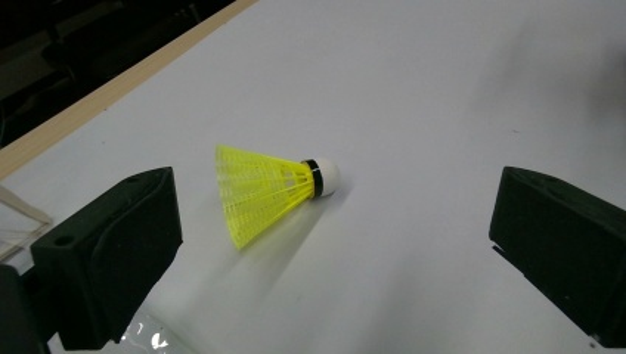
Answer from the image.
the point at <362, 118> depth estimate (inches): 10.9
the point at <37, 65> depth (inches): 50.8
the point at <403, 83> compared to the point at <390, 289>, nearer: point at <390, 289>
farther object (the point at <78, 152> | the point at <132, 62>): point at <132, 62>
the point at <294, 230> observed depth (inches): 8.3
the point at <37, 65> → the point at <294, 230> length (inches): 63.8
